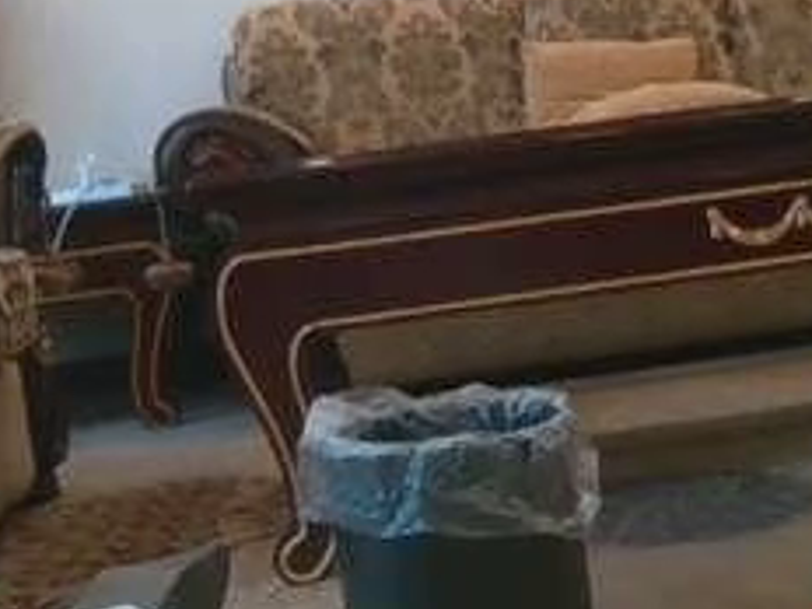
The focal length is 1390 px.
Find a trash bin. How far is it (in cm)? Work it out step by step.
Position in the image: (453, 498)
Edge pixels: (338, 540), (583, 536)
Apparent size = √((583 - 338)² + (540 - 536)²) = 245 px
Real size ≈ 20.5 cm
Distance from the camera = focal length × real size / apparent size = 1390 × 20.5 / 245 = 116.3 cm
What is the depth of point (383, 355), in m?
2.844
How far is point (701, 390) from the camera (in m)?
2.632
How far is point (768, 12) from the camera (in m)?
3.570
